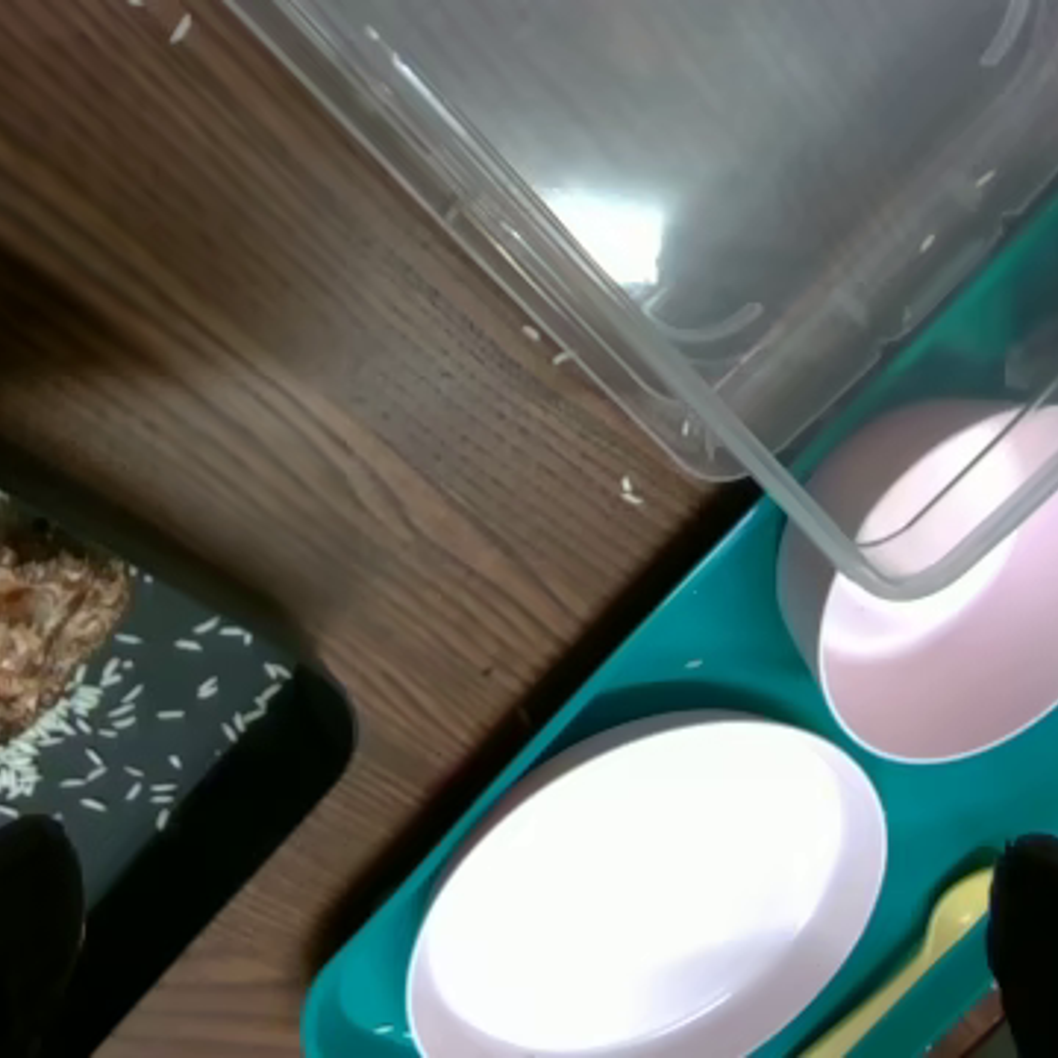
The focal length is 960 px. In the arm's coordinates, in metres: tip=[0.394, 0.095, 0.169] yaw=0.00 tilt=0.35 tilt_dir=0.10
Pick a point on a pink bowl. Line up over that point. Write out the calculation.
Pink bowl: pixel (950, 665)
Spot straight below the gripper: (305, 400)
Offset right in the image ≈ 0.209 m
Offset up in the image ≈ -0.106 m
Image right, in the arm's axes = (cos(yaw), sin(yaw)) = (cos(0.00), sin(0.00)) = (1.000, 0.000)
Image up, in the arm's axes = (-sin(yaw), cos(yaw)) = (0.000, 1.000)
Move = offset right · image right + offset up · image up = 0.209 · (1.000, 0.000) + (-0.106) · (0.000, 1.000) = (0.209, -0.106) m
New position = tip + move = (0.394, 0.095) + (0.209, -0.106) = (0.603, -0.011) m
Distance to move = √(0.209² + (-0.106)²) = 0.234 m
Already lined up (within 0.02 m)? 0.234 ≥ 0.02, so no
